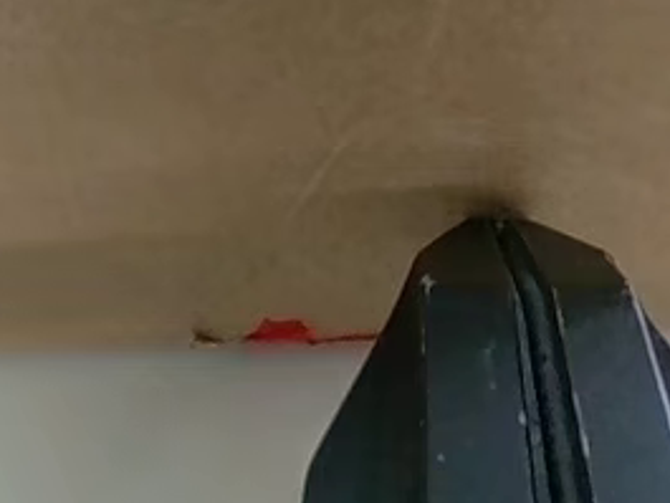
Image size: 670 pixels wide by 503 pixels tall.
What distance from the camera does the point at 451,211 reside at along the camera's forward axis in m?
0.095

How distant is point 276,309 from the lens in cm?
11.0

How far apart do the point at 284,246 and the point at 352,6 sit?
33 mm

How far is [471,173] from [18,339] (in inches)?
2.19

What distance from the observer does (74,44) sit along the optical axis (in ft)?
0.239

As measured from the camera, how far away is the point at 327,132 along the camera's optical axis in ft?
0.275

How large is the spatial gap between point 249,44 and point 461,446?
0.109 ft

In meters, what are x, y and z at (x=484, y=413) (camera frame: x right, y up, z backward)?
(0.010, -0.010, -0.064)

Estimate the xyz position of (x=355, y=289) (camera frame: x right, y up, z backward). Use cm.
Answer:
(0.2, -0.4, -10.7)

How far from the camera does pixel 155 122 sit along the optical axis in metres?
0.082

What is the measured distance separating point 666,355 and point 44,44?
50 millimetres

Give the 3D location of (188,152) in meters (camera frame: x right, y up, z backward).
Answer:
(-0.012, 0.008, -0.085)

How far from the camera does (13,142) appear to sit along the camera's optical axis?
0.082m

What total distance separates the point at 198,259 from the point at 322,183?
17mm

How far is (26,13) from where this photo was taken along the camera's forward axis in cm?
7.0

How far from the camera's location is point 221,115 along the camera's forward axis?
81 millimetres

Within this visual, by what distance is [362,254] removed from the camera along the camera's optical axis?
0.330ft
